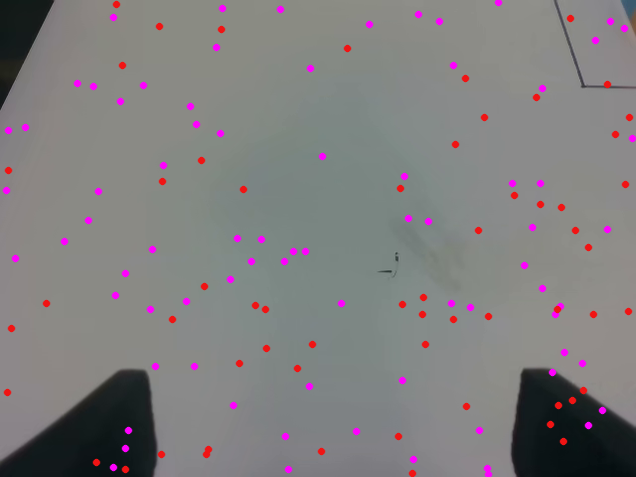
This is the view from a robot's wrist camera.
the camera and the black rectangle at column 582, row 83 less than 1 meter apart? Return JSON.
{"value": true}

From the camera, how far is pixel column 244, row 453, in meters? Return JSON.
{"value_m": 0.301}

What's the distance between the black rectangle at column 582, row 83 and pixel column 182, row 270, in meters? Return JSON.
{"value_m": 0.388}

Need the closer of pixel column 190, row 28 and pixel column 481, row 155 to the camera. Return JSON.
{"value": "pixel column 481, row 155"}

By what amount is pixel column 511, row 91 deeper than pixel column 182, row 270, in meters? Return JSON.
{"value_m": 0.083}

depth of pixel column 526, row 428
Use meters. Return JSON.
{"value_m": 0.095}

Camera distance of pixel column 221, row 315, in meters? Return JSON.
{"value_m": 0.347}

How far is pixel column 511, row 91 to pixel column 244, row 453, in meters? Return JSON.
{"value_m": 0.370}

